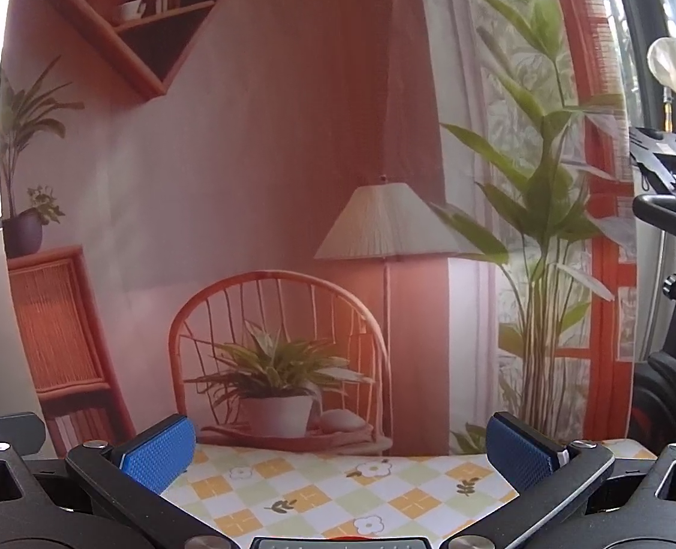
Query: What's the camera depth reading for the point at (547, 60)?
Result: 70.7 centimetres
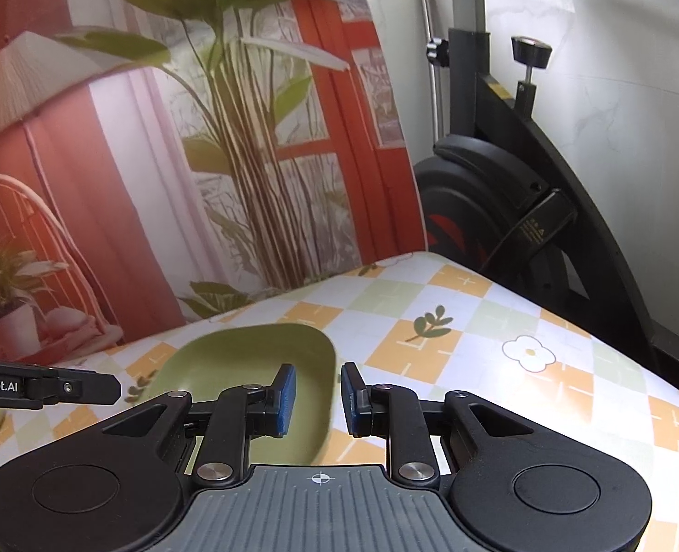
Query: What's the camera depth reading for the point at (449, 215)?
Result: 60.2 centimetres
